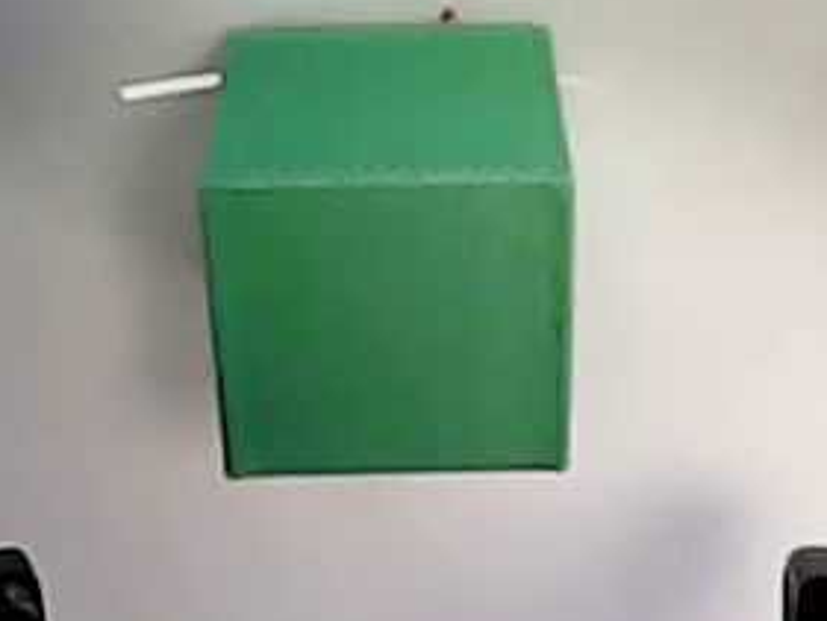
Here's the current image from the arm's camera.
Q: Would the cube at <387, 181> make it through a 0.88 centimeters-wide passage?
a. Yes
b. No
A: b
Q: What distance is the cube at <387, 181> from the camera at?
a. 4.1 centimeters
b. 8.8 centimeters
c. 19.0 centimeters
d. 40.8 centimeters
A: b
